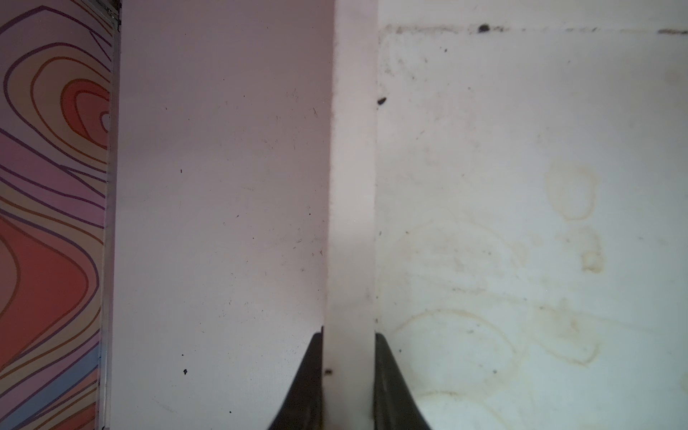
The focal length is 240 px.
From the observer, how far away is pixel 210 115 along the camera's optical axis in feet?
1.218

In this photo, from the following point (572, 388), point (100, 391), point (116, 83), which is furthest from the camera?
point (116, 83)

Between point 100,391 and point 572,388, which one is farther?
point 100,391

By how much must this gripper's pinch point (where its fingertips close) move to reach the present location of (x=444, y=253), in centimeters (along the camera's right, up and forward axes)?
(4.3, 3.4, 0.9)

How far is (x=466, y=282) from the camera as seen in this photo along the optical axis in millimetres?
103

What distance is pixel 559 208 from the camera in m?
0.103

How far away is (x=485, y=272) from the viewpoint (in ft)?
0.338

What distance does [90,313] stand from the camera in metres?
0.378

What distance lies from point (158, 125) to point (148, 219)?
0.453 ft

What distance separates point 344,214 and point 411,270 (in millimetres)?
47

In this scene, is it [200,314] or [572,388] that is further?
[200,314]

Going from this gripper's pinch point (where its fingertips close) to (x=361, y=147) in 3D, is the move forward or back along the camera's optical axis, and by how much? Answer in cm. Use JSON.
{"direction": "back", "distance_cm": 2.0}

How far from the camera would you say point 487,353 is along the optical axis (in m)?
0.100

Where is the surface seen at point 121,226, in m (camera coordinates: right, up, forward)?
(-0.333, -0.019, 0.358)

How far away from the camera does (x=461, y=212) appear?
4.13 inches

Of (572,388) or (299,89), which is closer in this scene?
(572,388)

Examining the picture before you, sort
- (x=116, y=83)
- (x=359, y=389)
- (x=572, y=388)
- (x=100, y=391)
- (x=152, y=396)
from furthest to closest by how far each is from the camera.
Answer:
(x=116, y=83)
(x=100, y=391)
(x=152, y=396)
(x=572, y=388)
(x=359, y=389)

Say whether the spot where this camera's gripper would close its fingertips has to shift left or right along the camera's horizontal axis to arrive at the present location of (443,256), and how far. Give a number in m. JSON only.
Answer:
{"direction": "right", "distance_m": 0.042}

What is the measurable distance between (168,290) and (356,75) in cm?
39.6

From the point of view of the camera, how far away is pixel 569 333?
10.0 cm

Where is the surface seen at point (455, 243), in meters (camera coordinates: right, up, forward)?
(0.048, -0.013, 0.104)

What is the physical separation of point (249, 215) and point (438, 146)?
0.999 feet

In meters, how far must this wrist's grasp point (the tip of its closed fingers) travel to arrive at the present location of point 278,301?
0.266

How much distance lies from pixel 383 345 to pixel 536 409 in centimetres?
7.2

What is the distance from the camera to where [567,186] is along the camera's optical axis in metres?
0.104

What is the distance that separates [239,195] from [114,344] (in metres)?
0.262

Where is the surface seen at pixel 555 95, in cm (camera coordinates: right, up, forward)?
(9.3, 4.9, 10.6)
